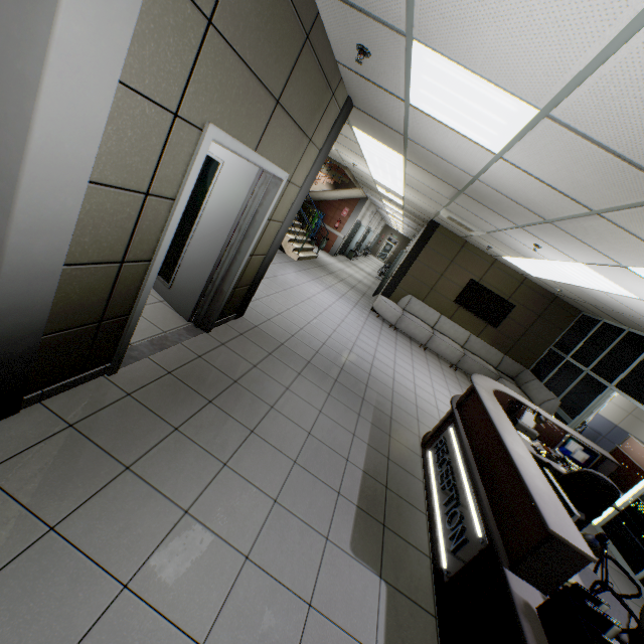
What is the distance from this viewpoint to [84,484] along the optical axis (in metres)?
1.97

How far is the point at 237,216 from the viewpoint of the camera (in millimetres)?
3652

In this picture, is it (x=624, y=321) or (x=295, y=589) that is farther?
(x=624, y=321)

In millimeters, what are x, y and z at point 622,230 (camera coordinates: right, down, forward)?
(2736, -830, 2934)

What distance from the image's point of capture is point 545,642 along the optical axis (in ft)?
5.92

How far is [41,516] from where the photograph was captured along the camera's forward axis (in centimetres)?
174

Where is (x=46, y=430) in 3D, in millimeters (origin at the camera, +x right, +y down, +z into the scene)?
(-1816, 714, 2125)

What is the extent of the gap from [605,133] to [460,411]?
325cm

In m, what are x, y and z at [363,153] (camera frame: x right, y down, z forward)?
(0.84, -3.37, 6.45)

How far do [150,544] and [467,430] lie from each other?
10.8 feet

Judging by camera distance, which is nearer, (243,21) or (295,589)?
(243,21)

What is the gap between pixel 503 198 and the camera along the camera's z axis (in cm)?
403

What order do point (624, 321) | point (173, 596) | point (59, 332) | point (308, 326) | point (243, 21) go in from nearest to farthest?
point (173, 596) < point (243, 21) < point (59, 332) < point (308, 326) < point (624, 321)

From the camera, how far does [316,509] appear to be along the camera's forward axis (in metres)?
2.73

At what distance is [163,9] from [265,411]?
10.2 feet

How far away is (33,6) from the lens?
118 centimetres

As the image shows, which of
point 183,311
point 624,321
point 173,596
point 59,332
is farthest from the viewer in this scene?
point 624,321

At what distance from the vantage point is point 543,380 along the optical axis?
8898 millimetres

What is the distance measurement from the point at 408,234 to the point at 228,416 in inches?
1039

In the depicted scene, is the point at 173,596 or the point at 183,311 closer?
the point at 173,596

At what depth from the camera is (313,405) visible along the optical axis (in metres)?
4.05

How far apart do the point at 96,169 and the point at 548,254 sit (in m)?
6.10

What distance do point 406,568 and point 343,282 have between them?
1011 cm
